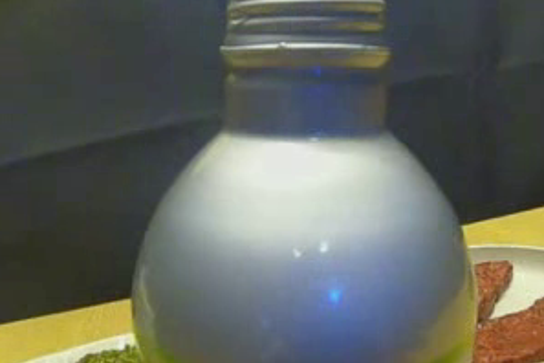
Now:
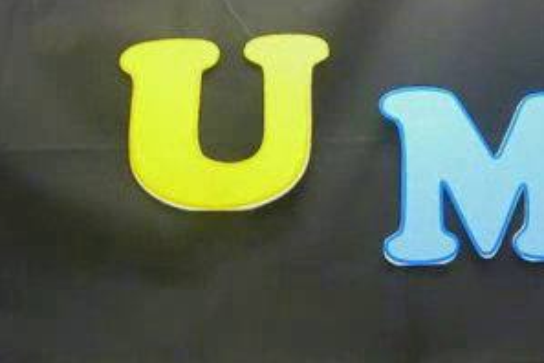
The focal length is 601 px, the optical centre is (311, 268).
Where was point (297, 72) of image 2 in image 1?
out of view
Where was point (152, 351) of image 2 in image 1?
out of view
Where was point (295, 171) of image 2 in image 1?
out of view
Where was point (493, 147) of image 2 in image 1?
out of view
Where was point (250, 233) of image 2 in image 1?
out of view
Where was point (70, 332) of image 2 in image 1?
out of view
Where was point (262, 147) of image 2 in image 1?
out of view
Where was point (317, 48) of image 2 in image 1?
out of view
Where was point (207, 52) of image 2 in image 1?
out of view
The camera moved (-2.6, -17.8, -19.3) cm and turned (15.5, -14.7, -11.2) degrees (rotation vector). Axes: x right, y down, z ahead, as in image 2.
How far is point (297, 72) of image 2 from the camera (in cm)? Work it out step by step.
Match in image 1: out of view, so can't triangulate
Depth ≈ 86.7 cm
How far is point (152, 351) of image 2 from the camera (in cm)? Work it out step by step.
Match in image 1: out of view, so can't triangulate
Depth ≈ 85.0 cm
